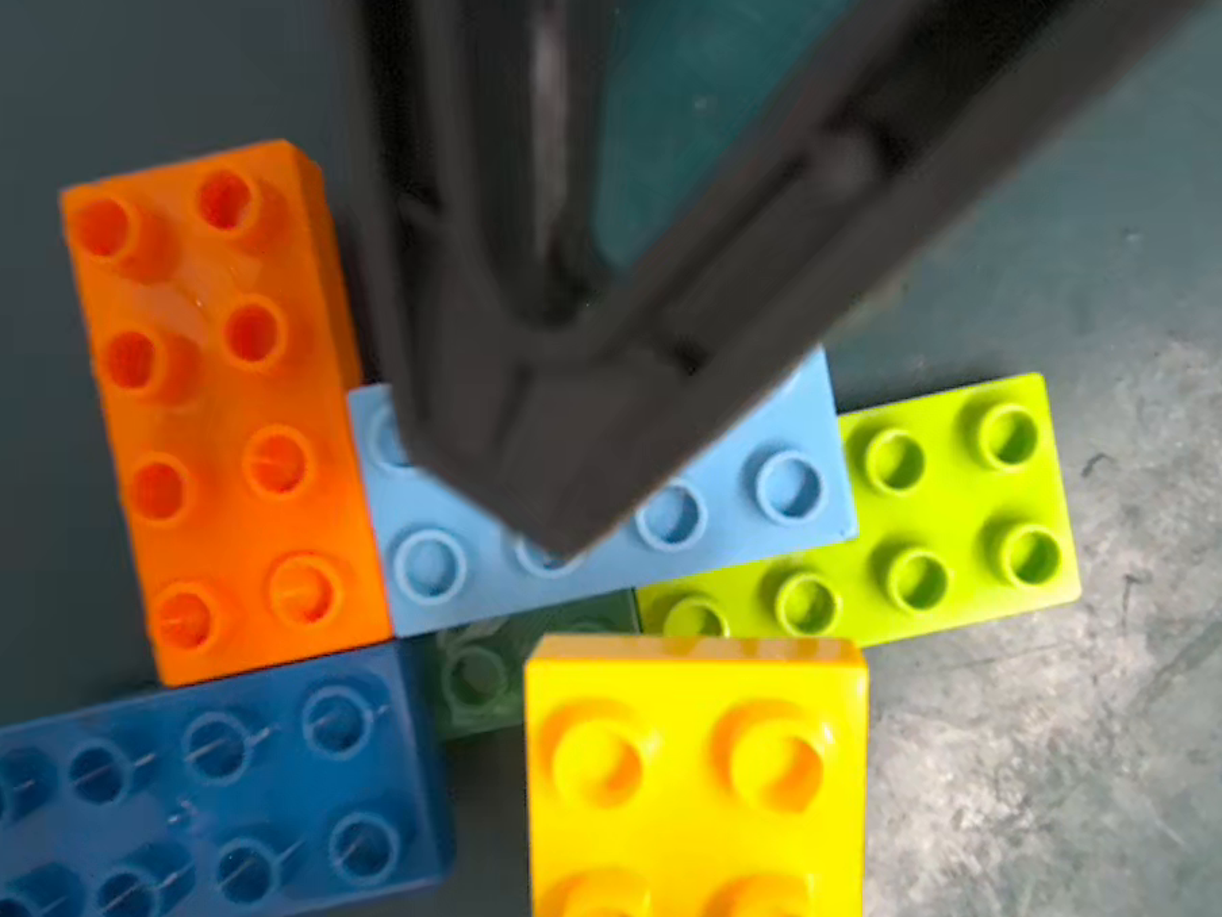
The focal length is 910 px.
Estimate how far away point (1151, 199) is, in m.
0.136
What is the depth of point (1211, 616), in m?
0.139
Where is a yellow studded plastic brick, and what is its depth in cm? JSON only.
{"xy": [694, 743], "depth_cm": 8.5}
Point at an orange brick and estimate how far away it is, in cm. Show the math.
Position in the image: (198, 246)
Edge pixels: (109, 437), (353, 387)
Size in pixels = √((353 - 109)² + (437 - 387)²) = 249 px
True size ≈ 3.2 cm
Depth = focal length × true size / size in pixels = 910 × 3.2 / 249 = 11.7 cm
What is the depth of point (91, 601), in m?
0.138
